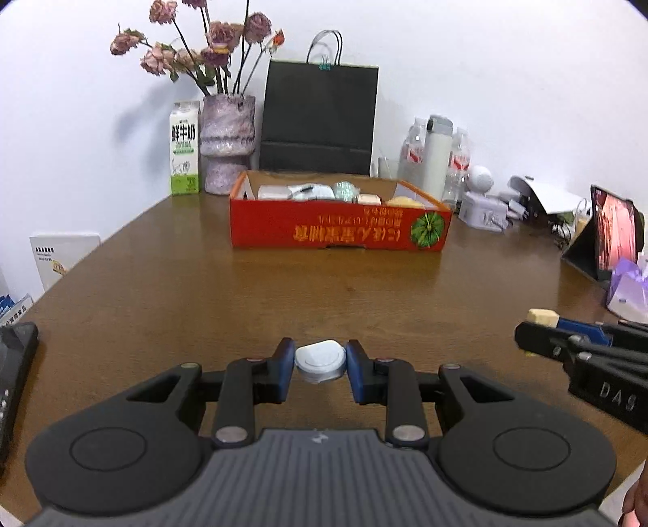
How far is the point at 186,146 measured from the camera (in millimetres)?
618

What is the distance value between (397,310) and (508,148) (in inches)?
30.17

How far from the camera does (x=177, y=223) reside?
1.588 feet

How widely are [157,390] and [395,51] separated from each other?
84.3cm

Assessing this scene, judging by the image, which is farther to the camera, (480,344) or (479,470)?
(480,344)

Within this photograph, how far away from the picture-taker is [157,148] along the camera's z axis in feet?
2.291

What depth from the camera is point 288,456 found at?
2.06 inches

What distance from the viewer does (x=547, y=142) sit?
0.711 metres

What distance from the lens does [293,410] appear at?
185 millimetres

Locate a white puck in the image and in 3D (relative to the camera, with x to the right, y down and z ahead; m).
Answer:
(321, 360), at (-0.001, 0.039, 0.132)

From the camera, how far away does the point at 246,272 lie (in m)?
0.346

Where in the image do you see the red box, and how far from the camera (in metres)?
(338, 227), 0.408 metres

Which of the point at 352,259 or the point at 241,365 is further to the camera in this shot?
the point at 352,259

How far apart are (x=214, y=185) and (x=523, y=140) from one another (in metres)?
0.897

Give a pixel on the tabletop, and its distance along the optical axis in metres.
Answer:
[203, 284], 0.314 metres

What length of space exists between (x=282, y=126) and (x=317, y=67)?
0.524 ft

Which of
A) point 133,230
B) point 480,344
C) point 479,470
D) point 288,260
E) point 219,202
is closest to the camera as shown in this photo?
point 479,470

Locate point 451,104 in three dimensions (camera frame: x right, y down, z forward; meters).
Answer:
(0.352, -0.457, 0.680)

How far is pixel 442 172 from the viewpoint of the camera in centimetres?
63.6

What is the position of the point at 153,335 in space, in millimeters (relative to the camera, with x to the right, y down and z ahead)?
(-148, 55, 232)
